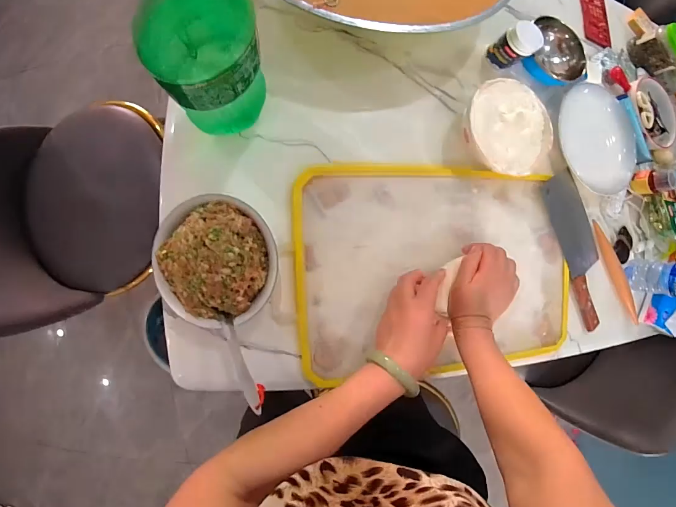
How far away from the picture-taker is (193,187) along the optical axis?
19.00 inches

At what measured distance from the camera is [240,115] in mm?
403

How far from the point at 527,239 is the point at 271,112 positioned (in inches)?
16.55

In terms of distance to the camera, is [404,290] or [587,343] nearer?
[404,290]

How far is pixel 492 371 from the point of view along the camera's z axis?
382 millimetres

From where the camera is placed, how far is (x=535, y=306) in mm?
540

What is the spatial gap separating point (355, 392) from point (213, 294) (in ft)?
0.60

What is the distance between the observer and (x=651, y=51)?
522 millimetres

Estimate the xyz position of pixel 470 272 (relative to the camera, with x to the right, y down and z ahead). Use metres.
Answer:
(0.163, 0.024, 0.450)

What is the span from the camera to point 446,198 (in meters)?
0.52

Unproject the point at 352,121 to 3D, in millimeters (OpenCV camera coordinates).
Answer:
(16, -178, 491)

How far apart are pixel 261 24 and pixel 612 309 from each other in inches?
30.32

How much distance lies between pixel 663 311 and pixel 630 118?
1.295ft

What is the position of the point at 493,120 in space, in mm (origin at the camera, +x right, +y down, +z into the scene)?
(202, -179, 452)

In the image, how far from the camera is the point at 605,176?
540mm

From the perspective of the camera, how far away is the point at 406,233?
513 mm

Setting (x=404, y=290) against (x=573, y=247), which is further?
(x=573, y=247)

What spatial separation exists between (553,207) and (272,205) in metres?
0.43

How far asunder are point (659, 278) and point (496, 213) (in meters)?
0.35

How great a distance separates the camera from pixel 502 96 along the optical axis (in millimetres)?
451
